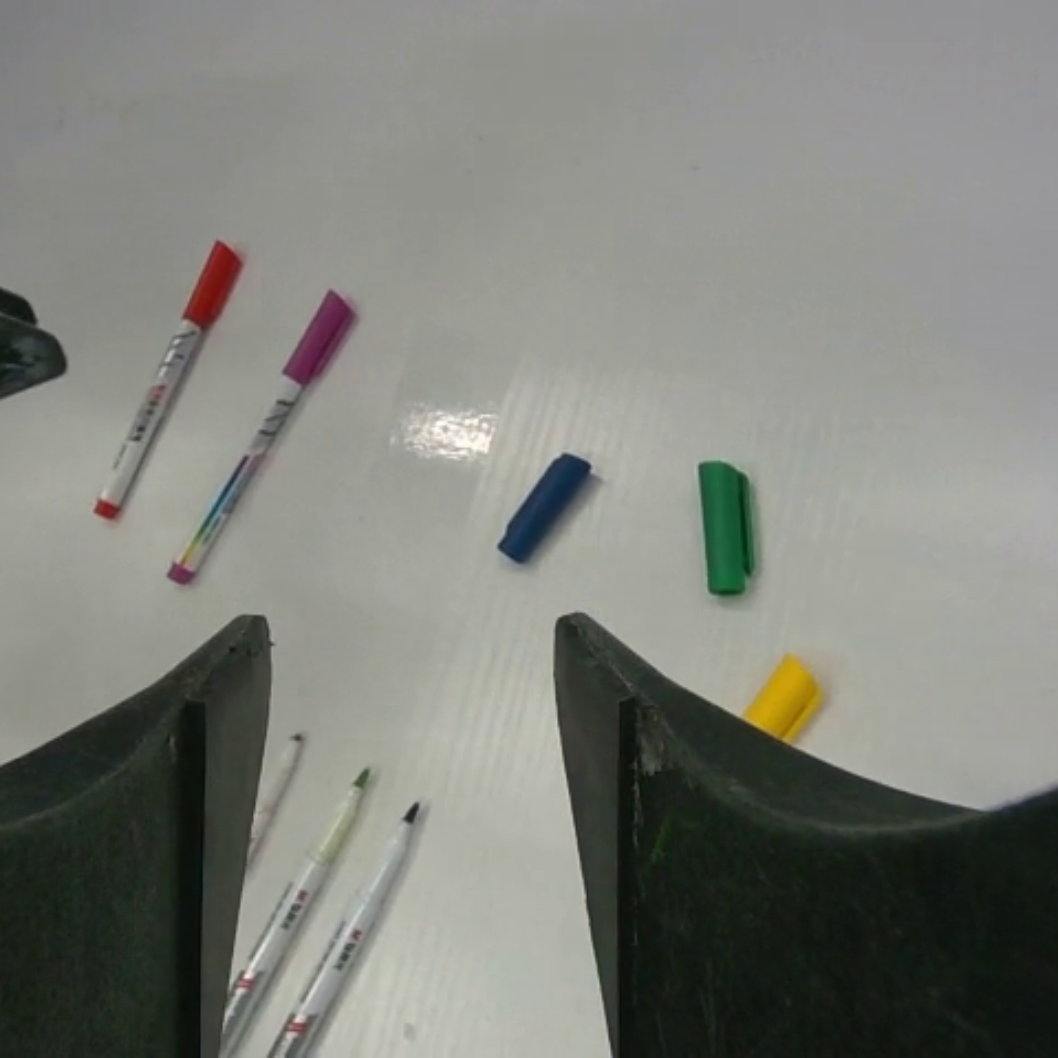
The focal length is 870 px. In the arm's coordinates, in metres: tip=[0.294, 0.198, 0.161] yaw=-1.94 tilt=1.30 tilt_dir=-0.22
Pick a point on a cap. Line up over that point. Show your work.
Cap: at (563, 479)
Where the gripper would land: (637, 738)
Error right in the image ≈ -0.014 m
Error up in the image ≈ 0.086 m
Image right, in the arm's axes = (cos(yaw), sin(yaw)) = (cos(-1.94), sin(-1.94)) = (-0.361, -0.933)
Image up, in the arm's axes = (-sin(yaw), cos(yaw)) = (0.933, -0.361)
Move = error right × image right + error up × image up = -0.014 × (-0.361, -0.933) + 0.086 × (0.933, -0.361) = (0.085, -0.018) m
Target = tip + move = (0.294, 0.198) + (0.085, -0.018) = (0.379, 0.180) m
Distance to move = √(0.085² + (-0.018)²) = 0.087 m
Already lined up (within 0.02 m)? 0.087 ≥ 0.02, so no
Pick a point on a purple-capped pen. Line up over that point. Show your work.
Purple-capped pen: at (331, 320)
Where the gripper would land: (637, 738)
Error right in the image ≈ -0.108 m
Error up in the image ≈ 0.179 m
Image right, in the arm's axes = (cos(yaw), sin(yaw)) = (cos(-1.94), sin(-1.94)) = (-0.361, -0.933)
Image up, in the arm's axes = (-sin(yaw), cos(yaw)) = (0.933, -0.361)
Move = error right × image right + error up × image up = -0.108 × (-0.361, -0.933) + 0.179 × (0.933, -0.361) = (0.206, 0.036) m
Target = tip + move = (0.294, 0.198) + (0.206, 0.036) = (0.500, 0.234) m
Distance to move = √(0.206² + 0.036²) = 0.209 m
Already lined up (within 0.02 m)? 0.209 ≥ 0.02, so no
